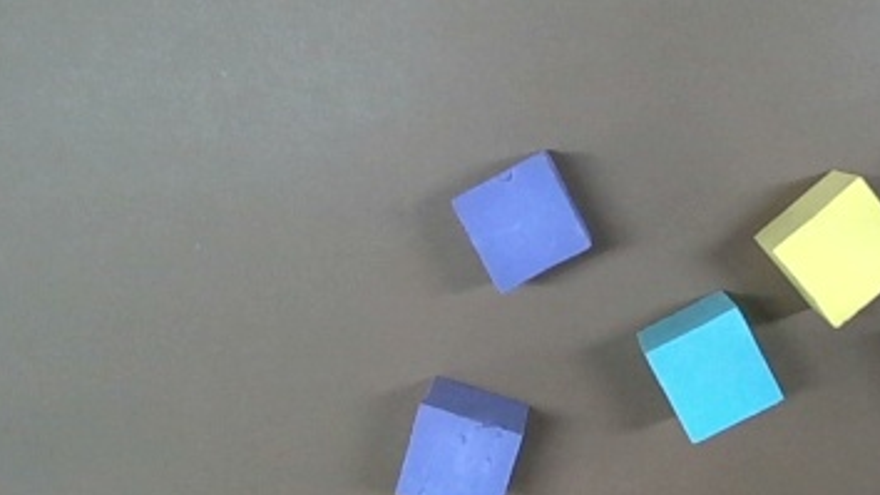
In a per-half count of items, which half's total, left or right, does the light blue block @ column 704, row 354 not add to?
A) left B) right

A

If the arm was aimed at the yellow block @ column 843, row 249 but stopped at the light blue block @ column 704, row 354, on which side of its target did it miss, right or left?
A) left B) right

A

If you cropped rows off the top of the photo one at a time, which of the light blue block @ column 704, row 354 or the yellow block @ column 843, row 249 would disappear first?
A) the light blue block B) the yellow block

B

